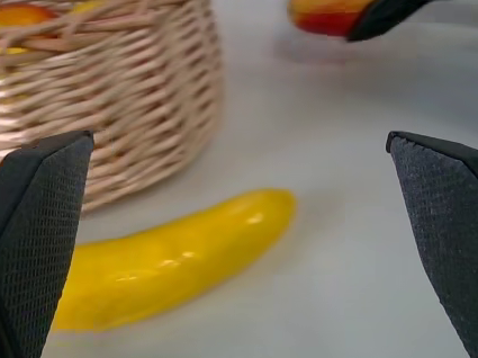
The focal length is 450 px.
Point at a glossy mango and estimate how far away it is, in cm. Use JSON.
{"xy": [125, 280], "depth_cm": 17.4}
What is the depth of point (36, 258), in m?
0.072
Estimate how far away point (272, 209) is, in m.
0.206
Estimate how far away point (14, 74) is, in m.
0.183
